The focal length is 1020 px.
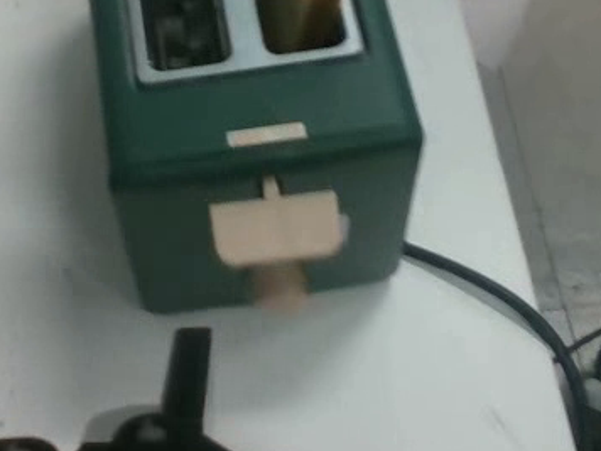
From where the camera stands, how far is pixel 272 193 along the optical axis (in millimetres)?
402

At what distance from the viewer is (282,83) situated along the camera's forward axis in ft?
1.333

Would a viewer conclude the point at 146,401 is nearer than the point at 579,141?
Yes

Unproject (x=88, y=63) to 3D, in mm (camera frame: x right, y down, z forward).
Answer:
(-126, -97, 601)

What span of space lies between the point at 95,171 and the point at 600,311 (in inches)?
27.74

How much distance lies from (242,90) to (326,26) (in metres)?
0.054

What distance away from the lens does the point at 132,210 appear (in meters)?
0.409

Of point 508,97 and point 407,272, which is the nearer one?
point 407,272

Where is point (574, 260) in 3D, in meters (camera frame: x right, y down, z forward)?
(0.298, 0.038, 1.133)

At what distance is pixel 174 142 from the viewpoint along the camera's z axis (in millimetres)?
395

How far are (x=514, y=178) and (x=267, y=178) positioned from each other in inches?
32.20

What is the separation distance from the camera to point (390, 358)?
52.4 centimetres

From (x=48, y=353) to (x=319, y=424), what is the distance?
0.468 feet

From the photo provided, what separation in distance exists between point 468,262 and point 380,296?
0.051 meters

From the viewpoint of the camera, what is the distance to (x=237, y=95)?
1.324ft

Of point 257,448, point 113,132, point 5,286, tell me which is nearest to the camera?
point 113,132

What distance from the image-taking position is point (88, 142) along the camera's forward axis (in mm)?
577

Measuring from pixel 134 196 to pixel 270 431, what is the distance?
16.4 centimetres

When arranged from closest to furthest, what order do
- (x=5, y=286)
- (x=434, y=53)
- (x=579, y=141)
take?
(x=5, y=286) → (x=434, y=53) → (x=579, y=141)

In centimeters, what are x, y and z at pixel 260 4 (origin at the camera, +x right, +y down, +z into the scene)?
(-2.0, -11.0, 49.9)

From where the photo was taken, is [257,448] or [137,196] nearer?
[137,196]

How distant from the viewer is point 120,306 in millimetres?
534

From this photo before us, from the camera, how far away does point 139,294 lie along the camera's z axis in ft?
1.640
